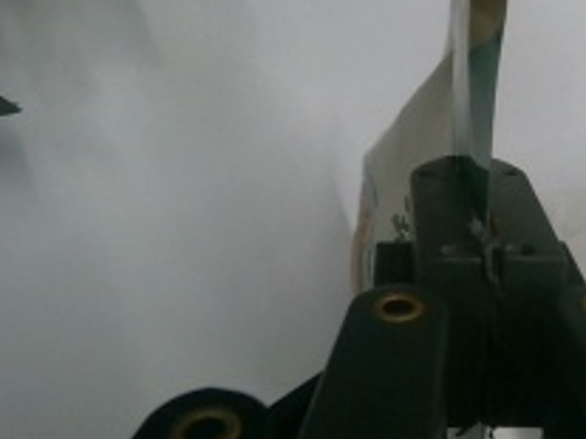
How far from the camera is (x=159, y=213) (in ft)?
0.927

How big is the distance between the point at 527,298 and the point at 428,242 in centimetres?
1.6

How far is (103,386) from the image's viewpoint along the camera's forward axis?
0.857 ft

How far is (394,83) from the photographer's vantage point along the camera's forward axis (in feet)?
0.991

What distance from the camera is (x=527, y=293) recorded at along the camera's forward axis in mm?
78

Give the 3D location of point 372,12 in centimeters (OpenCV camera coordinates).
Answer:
(4.2, -10.9, 31.5)

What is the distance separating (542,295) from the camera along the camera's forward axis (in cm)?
7.7

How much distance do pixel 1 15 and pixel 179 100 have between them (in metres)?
0.095

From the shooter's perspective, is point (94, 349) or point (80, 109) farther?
point (80, 109)

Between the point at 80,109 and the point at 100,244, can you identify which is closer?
the point at 100,244

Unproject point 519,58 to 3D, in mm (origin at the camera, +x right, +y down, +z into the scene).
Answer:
(120, -86, 307)

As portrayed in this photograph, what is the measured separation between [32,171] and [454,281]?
0.816 feet

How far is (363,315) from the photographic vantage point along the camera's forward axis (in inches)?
2.85

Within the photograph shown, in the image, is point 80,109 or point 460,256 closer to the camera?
point 460,256

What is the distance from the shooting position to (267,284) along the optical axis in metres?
0.272

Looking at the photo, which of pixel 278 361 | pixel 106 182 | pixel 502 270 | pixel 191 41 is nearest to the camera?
pixel 502 270

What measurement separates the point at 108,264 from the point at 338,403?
0.230 meters

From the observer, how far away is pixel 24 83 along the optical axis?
0.994 ft

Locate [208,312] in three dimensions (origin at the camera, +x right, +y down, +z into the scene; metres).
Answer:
(-0.033, 0.038, 0.269)

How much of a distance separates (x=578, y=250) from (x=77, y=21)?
0.264 meters

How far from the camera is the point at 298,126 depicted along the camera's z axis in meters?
0.295

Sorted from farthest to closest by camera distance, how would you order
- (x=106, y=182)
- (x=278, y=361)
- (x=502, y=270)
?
(x=106, y=182) → (x=278, y=361) → (x=502, y=270)

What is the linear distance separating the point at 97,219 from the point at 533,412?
23.4 cm
